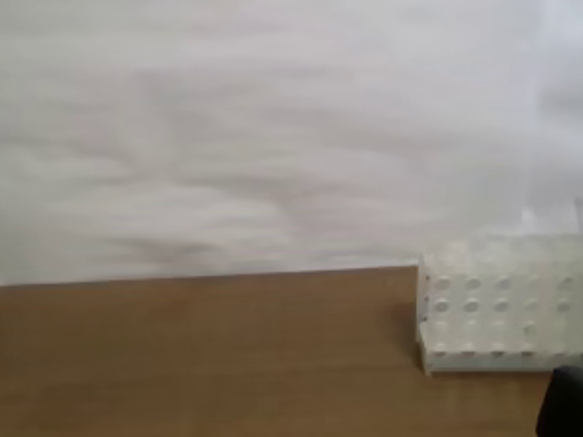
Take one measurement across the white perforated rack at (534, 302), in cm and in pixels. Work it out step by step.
Physical span ≈ 10.2 cm
Opposite edges: (549, 367), (550, 236)
Span in the image = √((550 − 549)² + (367 − 236)²) = 131 px
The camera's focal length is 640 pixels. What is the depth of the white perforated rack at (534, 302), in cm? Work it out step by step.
Depth = focal length × physical span ÷ span in the image = 640 × 10.2 ÷ 131 = 49.8 cm
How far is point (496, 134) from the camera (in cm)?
64.1
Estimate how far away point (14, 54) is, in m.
0.632
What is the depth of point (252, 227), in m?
0.678
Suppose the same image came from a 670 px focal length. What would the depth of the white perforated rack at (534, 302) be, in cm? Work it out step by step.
Depth = focal length × physical span ÷ span in the image = 670 × 10.2 ÷ 131 = 52.2 cm
